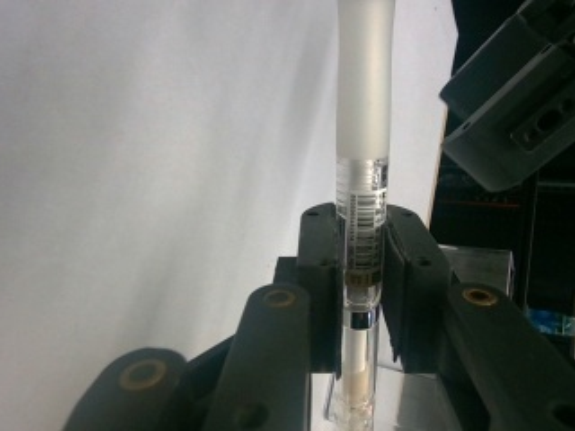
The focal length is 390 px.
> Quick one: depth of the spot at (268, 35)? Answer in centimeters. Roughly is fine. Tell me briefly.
The spot at (268, 35) sits 18 cm from the camera.
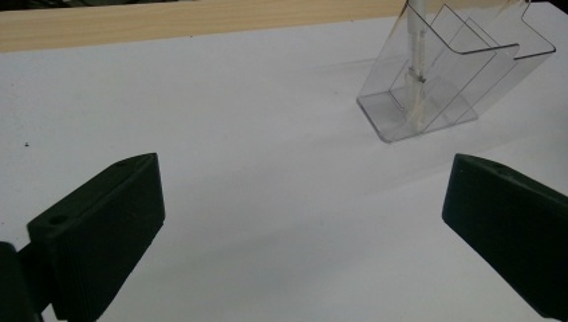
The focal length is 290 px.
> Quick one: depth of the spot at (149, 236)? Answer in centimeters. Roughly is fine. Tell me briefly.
The spot at (149, 236) sits 8 cm from the camera.
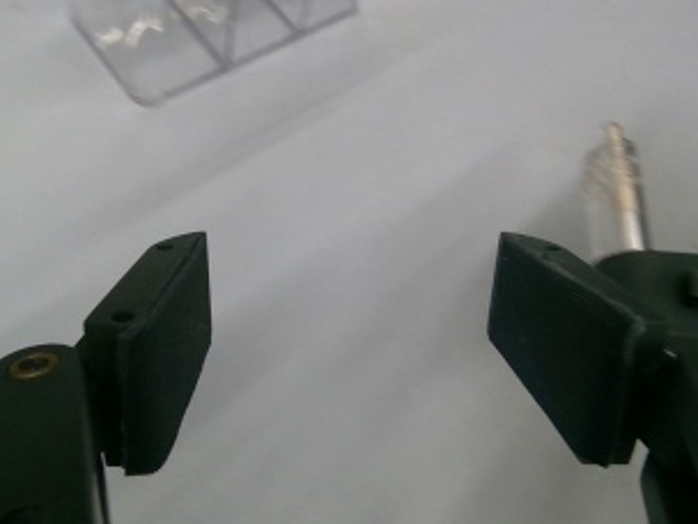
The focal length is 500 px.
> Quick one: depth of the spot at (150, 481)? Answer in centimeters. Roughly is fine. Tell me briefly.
The spot at (150, 481) sits 15 cm from the camera.
